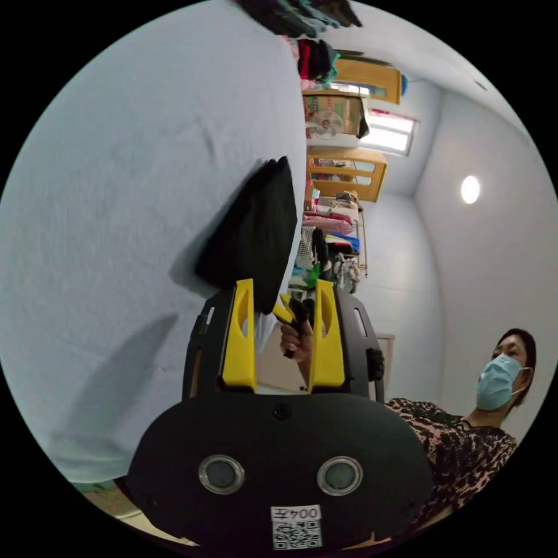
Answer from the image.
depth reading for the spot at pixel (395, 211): 2.82 m
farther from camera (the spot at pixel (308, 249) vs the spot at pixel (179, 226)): The spot at pixel (308, 249)
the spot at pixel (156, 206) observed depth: 0.12 m
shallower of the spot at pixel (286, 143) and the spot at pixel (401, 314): The spot at pixel (286, 143)
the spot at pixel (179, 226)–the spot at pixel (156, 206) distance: 0.04 m
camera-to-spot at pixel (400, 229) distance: 2.63 m
